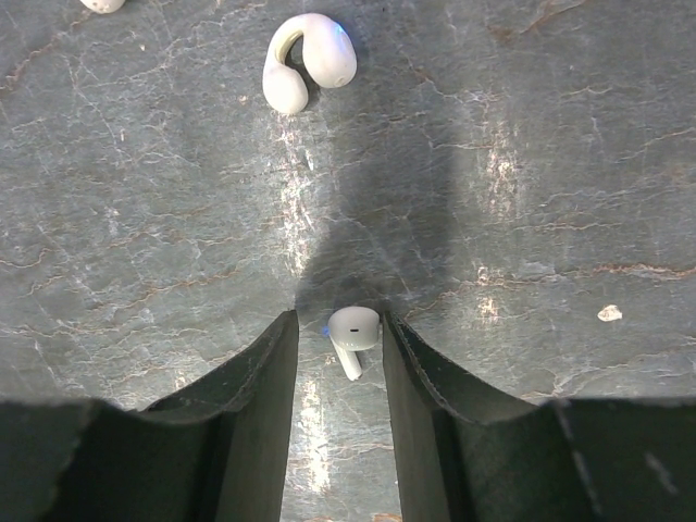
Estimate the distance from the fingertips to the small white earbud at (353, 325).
5 mm

